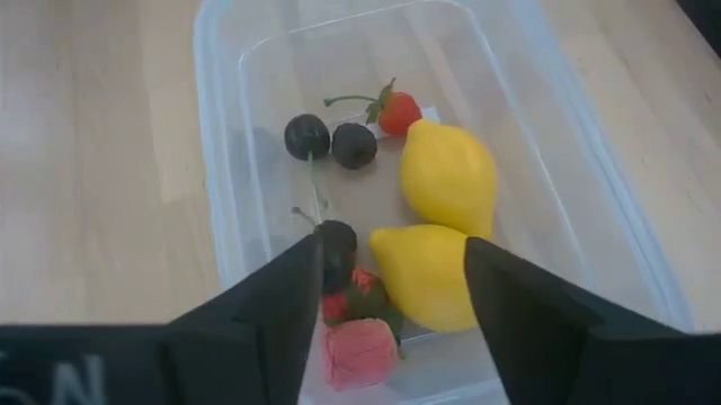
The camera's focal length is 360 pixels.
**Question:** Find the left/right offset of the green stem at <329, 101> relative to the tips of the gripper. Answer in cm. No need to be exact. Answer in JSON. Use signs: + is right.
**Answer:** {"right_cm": -3}

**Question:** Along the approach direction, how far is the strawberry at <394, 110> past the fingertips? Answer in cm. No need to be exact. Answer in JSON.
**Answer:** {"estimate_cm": 10}

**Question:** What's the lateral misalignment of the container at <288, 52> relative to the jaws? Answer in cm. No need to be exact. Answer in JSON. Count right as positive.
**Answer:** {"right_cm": -6}

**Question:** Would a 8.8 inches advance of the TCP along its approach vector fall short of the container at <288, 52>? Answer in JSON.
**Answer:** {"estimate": false}

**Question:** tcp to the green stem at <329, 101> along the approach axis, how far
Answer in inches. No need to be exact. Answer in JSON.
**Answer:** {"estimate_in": 5}

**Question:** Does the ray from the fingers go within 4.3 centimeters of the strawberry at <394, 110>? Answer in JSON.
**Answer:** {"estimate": true}

